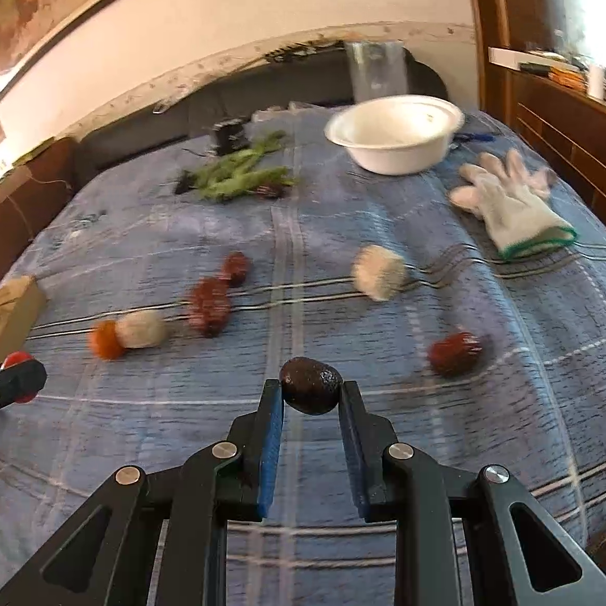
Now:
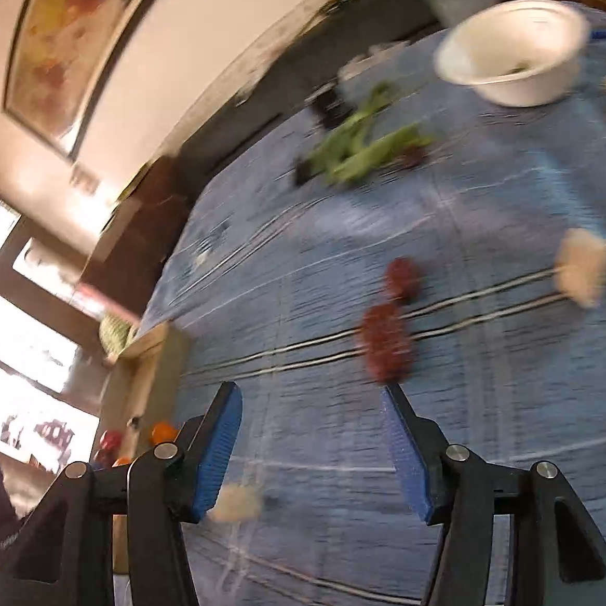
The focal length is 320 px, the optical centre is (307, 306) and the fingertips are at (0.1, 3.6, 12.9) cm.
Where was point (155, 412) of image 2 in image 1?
out of view
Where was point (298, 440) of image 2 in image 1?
[123, 380]
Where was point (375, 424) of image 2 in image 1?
[189, 368]
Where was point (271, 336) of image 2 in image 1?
[117, 301]
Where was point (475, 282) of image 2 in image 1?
[292, 278]
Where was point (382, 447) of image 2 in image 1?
[192, 385]
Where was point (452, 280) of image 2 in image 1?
[275, 275]
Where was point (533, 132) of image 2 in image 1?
[376, 189]
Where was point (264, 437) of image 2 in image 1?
[94, 379]
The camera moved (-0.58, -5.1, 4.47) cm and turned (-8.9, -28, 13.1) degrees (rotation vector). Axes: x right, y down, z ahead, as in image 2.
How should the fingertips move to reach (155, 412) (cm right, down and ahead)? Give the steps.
In image 1: out of view, so can't triangulate
Estimated depth ≈ 29.9 cm
Right of the camera ≈ -16.1 cm
Down from the camera ≈ 11.1 cm
Offset = (right, down, depth) − fingertips = (-16.1, 11.1, 29.9) − (0.1, 3.6, 12.9) = (-16.2, 7.5, 17.0) cm
Between the fingers? no
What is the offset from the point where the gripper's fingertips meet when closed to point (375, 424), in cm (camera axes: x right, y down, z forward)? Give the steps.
In image 1: (189, 368)
Lens distortion: small
Without the rotation = (189, 368) rotated by (8.9, 28, -13.1) degrees = (361, 321)
Disparity in y = 321 − 424 = -103 px
Pixels from centre = 321 − 306 = 15 px
Depth = (focal length × move down − pixels from centre × move ahead) ÷ disparity = (320 × (-5.1) − 15 × 4.47) ÷ (-103) = (-1632 − 67.05) ÷ (-103) = -1699.05 ÷ (-103) = 16.5 cm
Right of the camera ≈ 3.7 cm
Down from the camera ≈ 6.5 cm
Offset = (right, down, depth) − fingertips = (3.7, 6.5, 16.5) − (0.1, 3.6, 12.9) = (3.6, 2.9, 3.6) cm
Between the fingers? no
